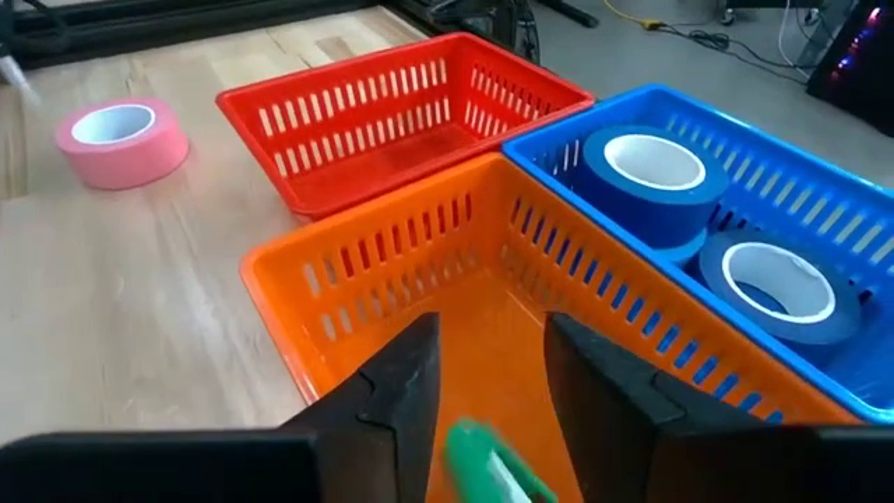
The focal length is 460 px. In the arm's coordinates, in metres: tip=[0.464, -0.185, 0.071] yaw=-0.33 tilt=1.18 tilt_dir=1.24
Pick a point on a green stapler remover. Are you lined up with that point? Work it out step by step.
Green stapler remover: pixel (488, 468)
Where the gripper would land if it went straight down: (487, 437)
Offset right in the image ≈ -0.001 m
Offset up in the image ≈ -0.011 m
Image right, in the arm's axes = (cos(yaw), sin(yaw)) = (cos(-0.33), sin(-0.33)) = (0.946, -0.324)
Image up, in the arm's axes = (-sin(yaw), cos(yaw)) = (0.324, 0.946)
Move = offset right × image right + offset up × image up = -0.001 × (0.946, -0.324) + (-0.011) × (0.324, 0.946) = (-0.005, -0.010) m
New position = tip + move = (0.464, -0.185) + (-0.005, -0.010) = (0.459, -0.195) m
Distance to move = √((-0.005)² + (-0.010)²) = 0.011 m
Lined up (within 0.02 m)? 0.011 < 0.02, so yes
